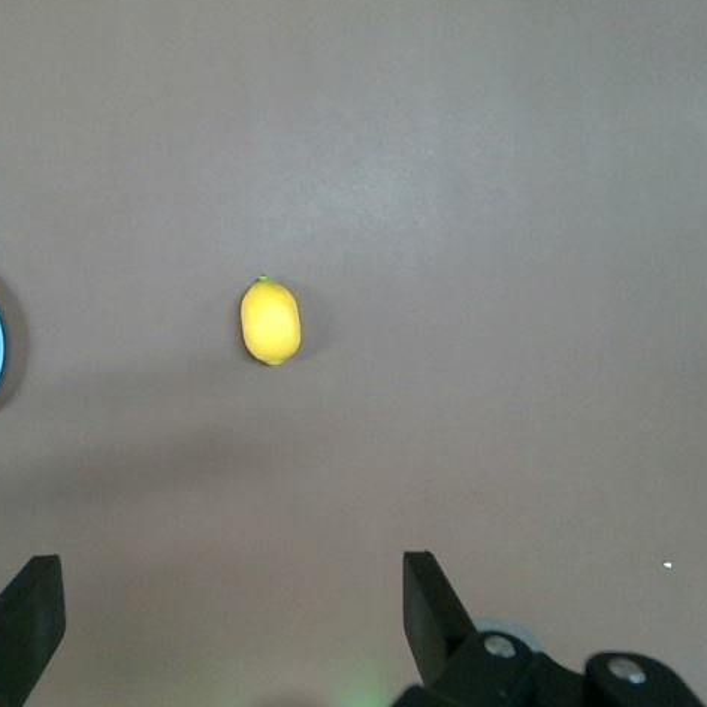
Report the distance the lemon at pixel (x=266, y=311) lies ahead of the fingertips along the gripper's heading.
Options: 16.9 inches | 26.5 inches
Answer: 16.9 inches
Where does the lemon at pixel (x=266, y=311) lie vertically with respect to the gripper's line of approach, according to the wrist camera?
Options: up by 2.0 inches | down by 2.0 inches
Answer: up by 2.0 inches
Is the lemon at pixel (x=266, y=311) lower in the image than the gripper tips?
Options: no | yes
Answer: no
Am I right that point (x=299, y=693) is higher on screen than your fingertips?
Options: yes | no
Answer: no
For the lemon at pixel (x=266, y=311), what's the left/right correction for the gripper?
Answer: Right by 0.3 inches
